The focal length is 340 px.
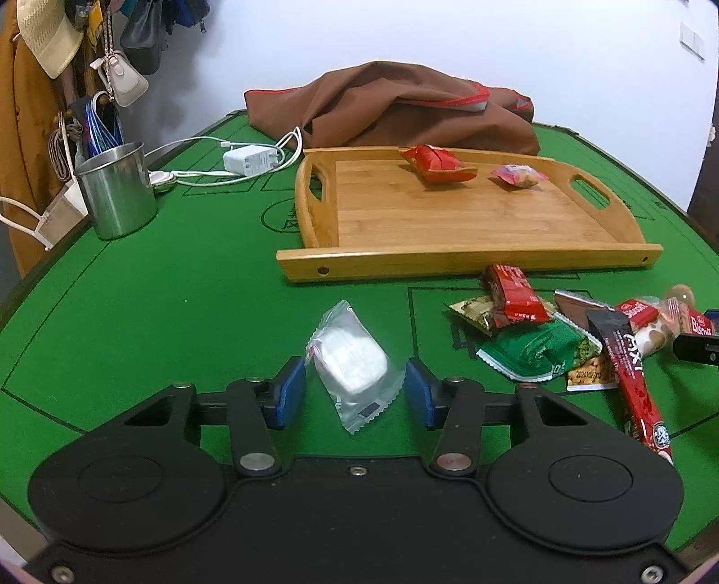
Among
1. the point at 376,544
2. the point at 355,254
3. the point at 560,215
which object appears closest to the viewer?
the point at 376,544

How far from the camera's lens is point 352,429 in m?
0.150

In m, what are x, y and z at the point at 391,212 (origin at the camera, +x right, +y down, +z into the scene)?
(0.031, -0.066, 0.305)

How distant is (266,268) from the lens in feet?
0.849

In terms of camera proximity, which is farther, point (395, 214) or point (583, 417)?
point (395, 214)

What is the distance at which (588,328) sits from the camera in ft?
0.586

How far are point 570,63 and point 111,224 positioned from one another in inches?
43.87

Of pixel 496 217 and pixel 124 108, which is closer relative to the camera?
pixel 496 217

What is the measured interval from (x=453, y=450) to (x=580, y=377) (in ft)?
0.502

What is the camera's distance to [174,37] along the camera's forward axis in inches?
26.06

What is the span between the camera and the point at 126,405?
15.5 centimetres

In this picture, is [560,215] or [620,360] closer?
[620,360]

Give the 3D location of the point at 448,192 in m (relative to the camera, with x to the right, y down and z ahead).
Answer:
(0.097, -0.097, 0.341)

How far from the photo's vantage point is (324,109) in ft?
1.364

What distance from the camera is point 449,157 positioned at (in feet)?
1.132

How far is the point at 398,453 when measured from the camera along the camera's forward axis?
0.145 metres

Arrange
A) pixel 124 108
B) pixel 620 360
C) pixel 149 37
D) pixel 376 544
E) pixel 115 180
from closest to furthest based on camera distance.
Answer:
pixel 376 544 < pixel 620 360 < pixel 115 180 < pixel 149 37 < pixel 124 108

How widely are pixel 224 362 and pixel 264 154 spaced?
1.035 ft

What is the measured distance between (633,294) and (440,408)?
0.865 feet

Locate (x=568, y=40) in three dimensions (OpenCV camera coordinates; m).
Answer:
(0.597, -0.691, 0.617)

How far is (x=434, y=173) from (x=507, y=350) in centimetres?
22.2

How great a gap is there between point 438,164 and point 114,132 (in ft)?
2.351

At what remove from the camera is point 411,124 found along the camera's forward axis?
16.33 inches
